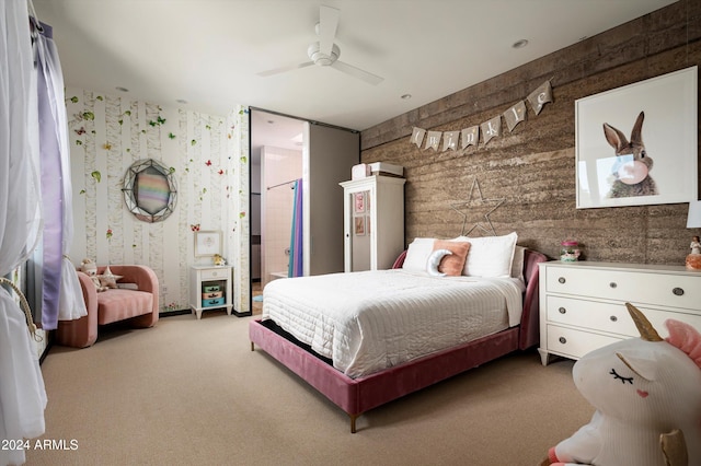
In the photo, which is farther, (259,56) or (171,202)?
(171,202)

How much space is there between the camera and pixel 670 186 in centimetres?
231

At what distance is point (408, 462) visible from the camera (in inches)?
58.9

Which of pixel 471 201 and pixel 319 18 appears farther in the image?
pixel 471 201

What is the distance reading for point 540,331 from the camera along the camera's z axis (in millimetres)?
2646

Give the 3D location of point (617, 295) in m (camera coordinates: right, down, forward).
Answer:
(1.80, 0.42, 2.21)

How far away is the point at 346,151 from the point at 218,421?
4.02 meters

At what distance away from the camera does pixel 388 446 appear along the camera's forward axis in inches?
63.2

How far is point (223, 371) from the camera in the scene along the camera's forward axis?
2484 mm

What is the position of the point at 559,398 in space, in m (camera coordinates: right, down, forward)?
(1.31, 1.04, 2.06)

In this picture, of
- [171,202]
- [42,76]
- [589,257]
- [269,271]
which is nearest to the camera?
[42,76]

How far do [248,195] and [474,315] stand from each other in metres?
3.02

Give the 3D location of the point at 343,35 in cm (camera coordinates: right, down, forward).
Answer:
(-6, -161, 267)

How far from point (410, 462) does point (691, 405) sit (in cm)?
107

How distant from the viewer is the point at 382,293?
2.21 m

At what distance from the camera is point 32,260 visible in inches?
97.9

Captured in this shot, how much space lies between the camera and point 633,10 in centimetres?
238

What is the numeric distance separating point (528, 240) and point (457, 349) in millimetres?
1502

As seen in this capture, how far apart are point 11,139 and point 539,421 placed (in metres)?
2.75

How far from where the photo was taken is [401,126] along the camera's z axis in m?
4.49

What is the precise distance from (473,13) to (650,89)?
1.40 m

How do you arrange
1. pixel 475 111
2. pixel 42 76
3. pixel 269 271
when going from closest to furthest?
pixel 42 76
pixel 475 111
pixel 269 271

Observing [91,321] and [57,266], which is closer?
[57,266]
